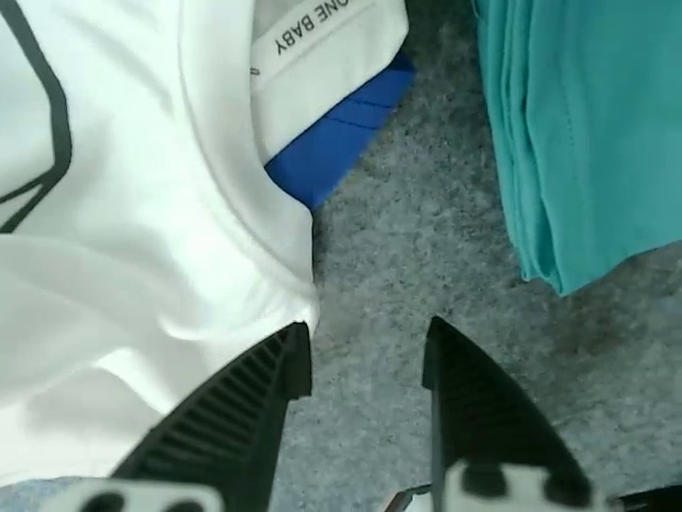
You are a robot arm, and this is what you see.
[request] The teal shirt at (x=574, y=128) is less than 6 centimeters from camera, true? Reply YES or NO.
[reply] NO.
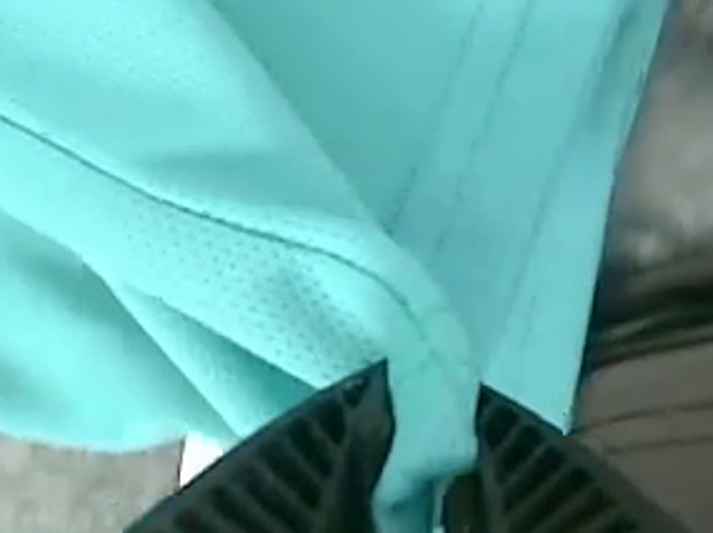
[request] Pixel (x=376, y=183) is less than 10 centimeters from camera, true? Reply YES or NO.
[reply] NO.
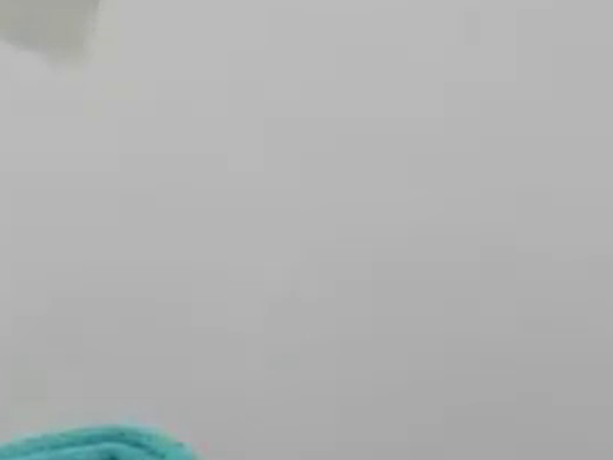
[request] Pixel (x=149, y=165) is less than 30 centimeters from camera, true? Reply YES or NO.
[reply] NO.
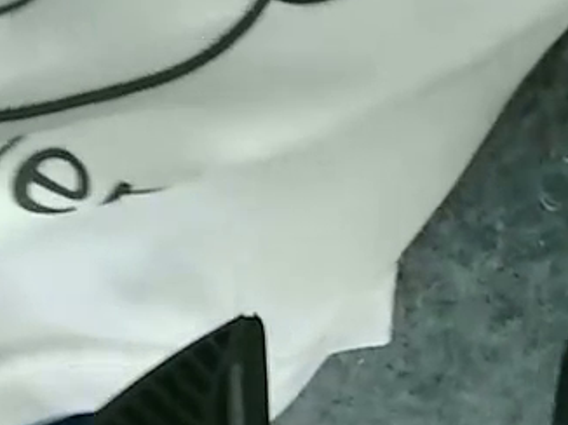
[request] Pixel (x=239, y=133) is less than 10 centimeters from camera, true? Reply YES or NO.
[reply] NO.
